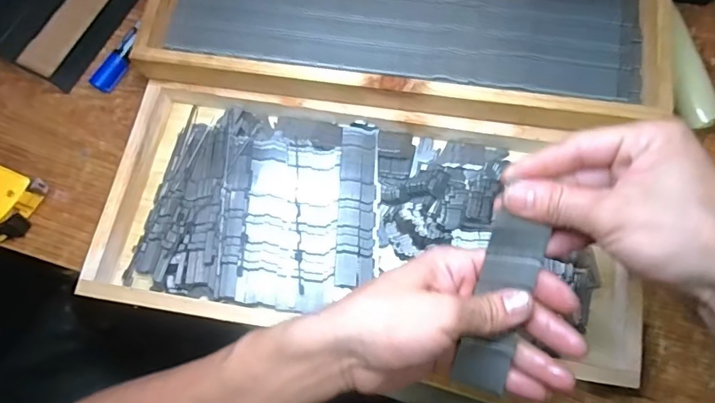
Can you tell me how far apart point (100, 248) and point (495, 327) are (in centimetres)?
31.1

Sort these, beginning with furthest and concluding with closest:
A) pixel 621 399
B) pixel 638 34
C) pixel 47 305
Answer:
1. pixel 47 305
2. pixel 638 34
3. pixel 621 399

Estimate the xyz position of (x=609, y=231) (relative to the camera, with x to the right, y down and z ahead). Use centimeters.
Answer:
(12.7, 1.5, 23.4)

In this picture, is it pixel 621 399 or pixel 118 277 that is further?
pixel 118 277

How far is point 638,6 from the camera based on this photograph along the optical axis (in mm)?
422

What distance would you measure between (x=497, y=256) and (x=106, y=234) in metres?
0.306

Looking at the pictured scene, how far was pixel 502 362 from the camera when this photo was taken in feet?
0.963

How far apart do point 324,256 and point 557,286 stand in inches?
7.32

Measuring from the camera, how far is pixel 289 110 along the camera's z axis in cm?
43.3

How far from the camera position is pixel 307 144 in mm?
430

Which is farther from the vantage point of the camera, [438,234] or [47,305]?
[47,305]

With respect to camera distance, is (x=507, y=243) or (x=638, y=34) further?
(x=638, y=34)

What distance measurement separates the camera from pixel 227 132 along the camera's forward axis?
1.422ft

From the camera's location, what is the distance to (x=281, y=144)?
429 mm

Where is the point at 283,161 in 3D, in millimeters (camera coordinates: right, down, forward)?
(-63, -34, 424)

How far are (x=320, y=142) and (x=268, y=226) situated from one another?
88mm

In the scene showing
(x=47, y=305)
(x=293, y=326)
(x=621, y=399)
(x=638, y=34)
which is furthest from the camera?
(x=47, y=305)

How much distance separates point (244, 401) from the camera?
0.919ft

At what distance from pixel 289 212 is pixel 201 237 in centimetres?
7.3

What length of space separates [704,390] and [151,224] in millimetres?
464

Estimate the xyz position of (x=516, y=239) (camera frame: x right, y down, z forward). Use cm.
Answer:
(9.8, 2.3, 28.8)

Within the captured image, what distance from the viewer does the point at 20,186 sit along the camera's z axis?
420mm

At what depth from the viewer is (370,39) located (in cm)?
42.8
